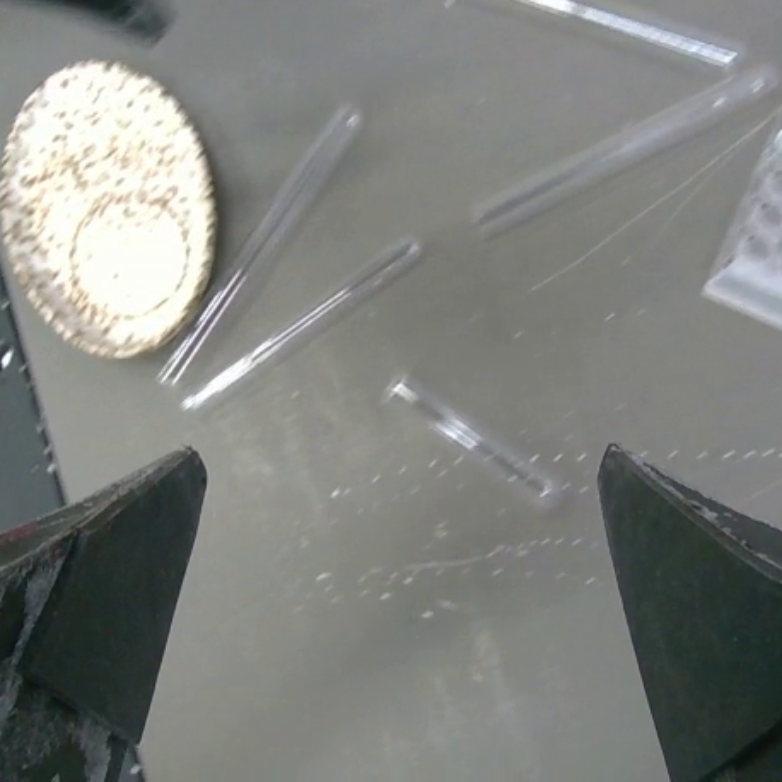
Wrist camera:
Answer true or false: the round speckled disc is to the left of the test tube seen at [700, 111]. -> True
Which way would a fan aimed from the round speckled disc at the test tube push the air, right or left as seen by the camera? -> Right
